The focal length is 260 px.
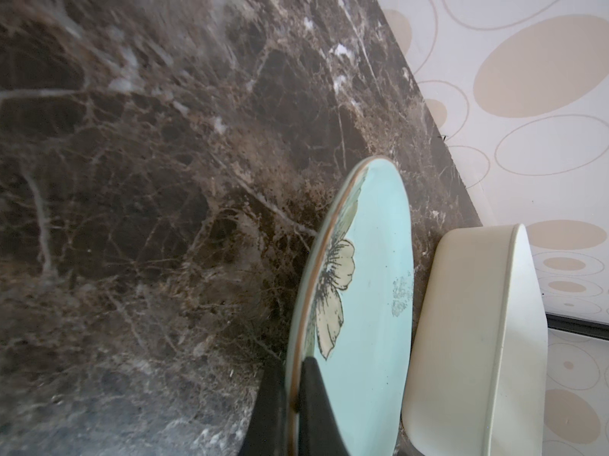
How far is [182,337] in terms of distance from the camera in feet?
0.40

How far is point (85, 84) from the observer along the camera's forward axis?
9.6 centimetres

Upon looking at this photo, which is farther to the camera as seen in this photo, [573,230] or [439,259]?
[573,230]

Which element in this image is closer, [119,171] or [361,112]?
[119,171]

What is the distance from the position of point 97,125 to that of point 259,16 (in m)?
0.11

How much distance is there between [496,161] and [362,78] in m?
0.28

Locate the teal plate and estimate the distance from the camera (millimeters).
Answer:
[366,300], 179 millimeters

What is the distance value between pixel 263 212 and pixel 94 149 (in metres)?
0.08

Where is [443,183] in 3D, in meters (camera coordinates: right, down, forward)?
(0.185, -0.055, 0.355)

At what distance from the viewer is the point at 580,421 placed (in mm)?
665

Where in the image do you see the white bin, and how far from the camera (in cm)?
(481, 339), 24.5 cm

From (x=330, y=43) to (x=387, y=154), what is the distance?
106 millimetres

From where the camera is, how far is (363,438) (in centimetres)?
16.9

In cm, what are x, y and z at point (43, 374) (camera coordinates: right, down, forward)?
(-9.5, 5.0, 8.8)

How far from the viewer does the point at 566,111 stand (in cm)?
29.8

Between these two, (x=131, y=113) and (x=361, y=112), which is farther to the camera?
(x=361, y=112)

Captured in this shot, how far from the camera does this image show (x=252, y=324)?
14.9 cm

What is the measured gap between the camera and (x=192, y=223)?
0.12 m

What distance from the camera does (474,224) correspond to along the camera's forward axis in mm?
450
